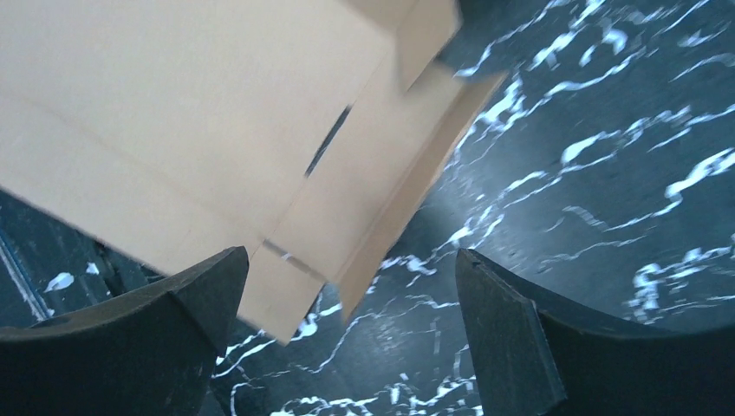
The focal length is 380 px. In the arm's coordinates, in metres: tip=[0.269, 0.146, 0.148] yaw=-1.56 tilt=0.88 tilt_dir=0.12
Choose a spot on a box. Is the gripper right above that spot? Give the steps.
Box: at (217, 125)
Where the gripper would land: (378, 236)
Error right in the image ≈ -0.126 m
Error up in the image ≈ 0.086 m
Image right, in the arm's axes = (cos(yaw), sin(yaw)) = (cos(-1.56), sin(-1.56)) = (0.011, -1.000)
Image up, in the arm's axes = (-sin(yaw), cos(yaw)) = (1.000, 0.011)
Move = error right · image right + error up · image up = -0.126 · (0.011, -1.000) + 0.086 · (1.000, 0.011) = (0.085, 0.127) m
Target = tip + move = (0.269, 0.146) + (0.085, 0.127) = (0.354, 0.273) m
Length of the move = √(0.085² + 0.127²) = 0.153 m
Lined up (within 0.02 m)? 0.153 ≥ 0.02, so no
